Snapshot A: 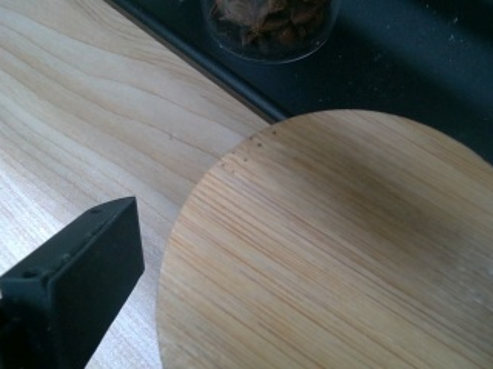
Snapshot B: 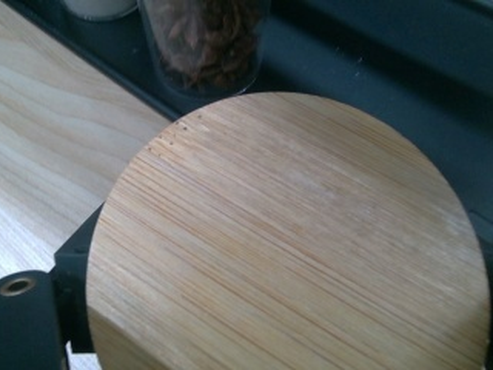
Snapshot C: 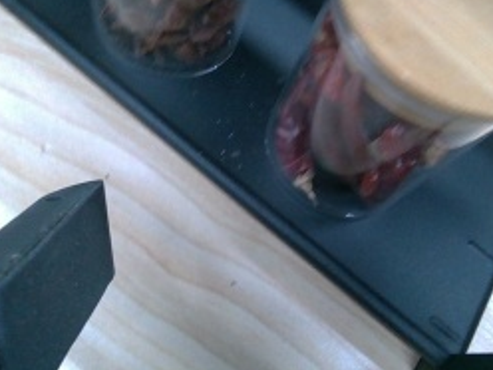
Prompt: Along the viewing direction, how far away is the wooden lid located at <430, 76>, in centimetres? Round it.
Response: 10

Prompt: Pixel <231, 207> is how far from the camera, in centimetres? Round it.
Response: 18

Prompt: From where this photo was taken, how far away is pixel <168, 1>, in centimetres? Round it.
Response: 15

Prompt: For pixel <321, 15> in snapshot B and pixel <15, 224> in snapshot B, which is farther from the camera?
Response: pixel <321, 15> in snapshot B

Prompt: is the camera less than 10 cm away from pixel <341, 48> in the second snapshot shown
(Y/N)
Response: N

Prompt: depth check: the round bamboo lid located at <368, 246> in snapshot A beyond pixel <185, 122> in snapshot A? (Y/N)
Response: N

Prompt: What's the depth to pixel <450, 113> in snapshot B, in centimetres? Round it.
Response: 20

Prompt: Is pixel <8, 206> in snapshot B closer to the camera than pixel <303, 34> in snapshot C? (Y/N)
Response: Y

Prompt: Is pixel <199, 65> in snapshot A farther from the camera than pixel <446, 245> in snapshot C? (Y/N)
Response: N

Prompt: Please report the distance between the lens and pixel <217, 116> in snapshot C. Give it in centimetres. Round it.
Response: 18

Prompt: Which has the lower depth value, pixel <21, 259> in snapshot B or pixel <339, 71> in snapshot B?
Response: pixel <21, 259> in snapshot B

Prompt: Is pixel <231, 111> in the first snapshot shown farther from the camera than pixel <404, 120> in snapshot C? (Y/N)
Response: Y

